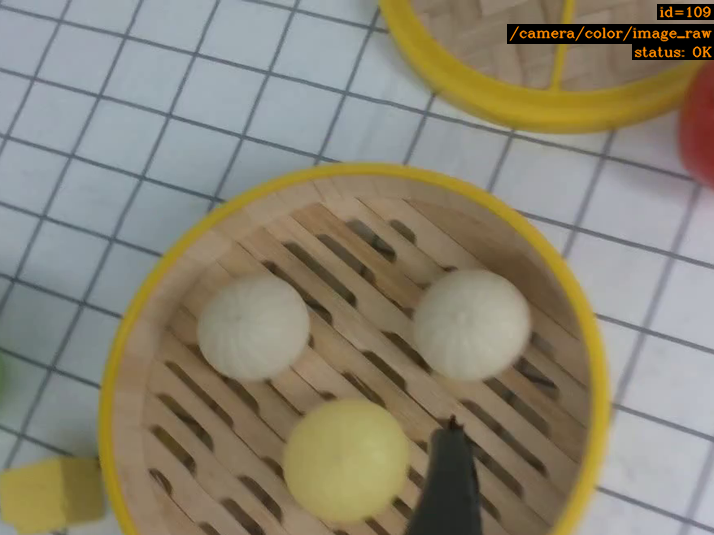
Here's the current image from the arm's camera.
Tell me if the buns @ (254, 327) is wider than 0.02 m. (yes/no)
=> yes
